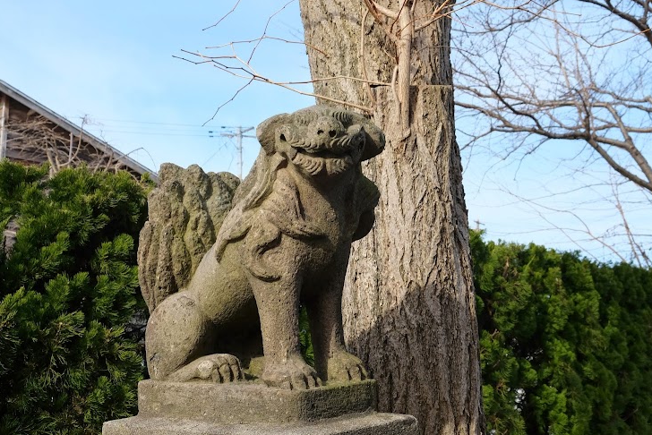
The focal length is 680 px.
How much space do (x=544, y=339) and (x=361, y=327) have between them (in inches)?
88.9

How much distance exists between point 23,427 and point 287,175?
226 centimetres

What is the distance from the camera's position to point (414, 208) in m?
3.81

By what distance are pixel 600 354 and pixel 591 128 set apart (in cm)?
379

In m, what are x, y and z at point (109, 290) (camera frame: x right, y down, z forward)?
(-1.18, 0.40, 3.75)

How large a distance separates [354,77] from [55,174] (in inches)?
72.7

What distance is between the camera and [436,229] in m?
3.80

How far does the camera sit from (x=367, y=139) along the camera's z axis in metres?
2.27

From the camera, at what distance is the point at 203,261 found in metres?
2.52

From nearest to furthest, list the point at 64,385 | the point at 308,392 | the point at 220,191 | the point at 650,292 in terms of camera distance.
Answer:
the point at 308,392, the point at 220,191, the point at 64,385, the point at 650,292

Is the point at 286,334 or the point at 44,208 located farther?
the point at 44,208

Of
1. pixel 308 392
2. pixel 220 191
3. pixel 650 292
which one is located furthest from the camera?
pixel 650 292

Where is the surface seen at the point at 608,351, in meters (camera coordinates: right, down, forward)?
(2.46, 1.17, 5.97)

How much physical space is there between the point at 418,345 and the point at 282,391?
172cm

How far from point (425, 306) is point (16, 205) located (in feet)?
7.87

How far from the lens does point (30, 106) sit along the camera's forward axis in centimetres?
1050

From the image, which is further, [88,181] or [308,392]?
[88,181]

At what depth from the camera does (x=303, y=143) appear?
210 cm

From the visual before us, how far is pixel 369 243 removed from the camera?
390 centimetres

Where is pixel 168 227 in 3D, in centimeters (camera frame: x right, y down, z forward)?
(-59, 4, 259)

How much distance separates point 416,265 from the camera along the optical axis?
3744mm

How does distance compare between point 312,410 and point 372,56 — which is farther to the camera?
point 372,56

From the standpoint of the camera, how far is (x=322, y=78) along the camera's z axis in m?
4.10
